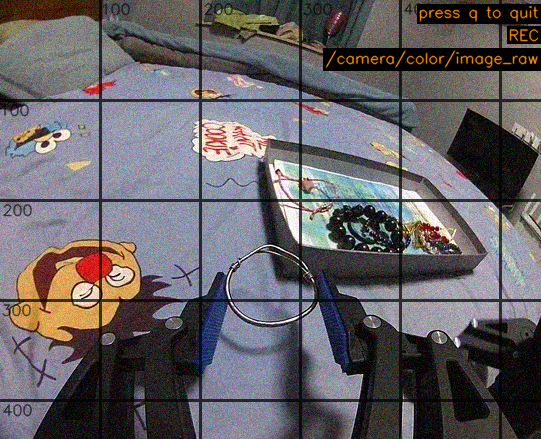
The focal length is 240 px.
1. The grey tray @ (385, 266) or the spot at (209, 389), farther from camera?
The grey tray @ (385, 266).
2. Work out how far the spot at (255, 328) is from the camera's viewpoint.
0.132 meters.
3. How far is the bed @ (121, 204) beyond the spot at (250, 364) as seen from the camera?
0.065 meters.
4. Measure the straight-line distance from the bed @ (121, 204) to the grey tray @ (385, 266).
0.233 meters.
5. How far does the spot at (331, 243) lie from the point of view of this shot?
0.212 meters.
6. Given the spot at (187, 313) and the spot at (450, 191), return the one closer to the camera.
The spot at (187, 313).
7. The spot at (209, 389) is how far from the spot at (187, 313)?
0.048 meters.
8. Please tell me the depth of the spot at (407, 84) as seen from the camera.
2.012 meters.
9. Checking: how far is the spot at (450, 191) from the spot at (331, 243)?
0.515 meters.
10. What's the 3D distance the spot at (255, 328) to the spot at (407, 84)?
2.920 meters.
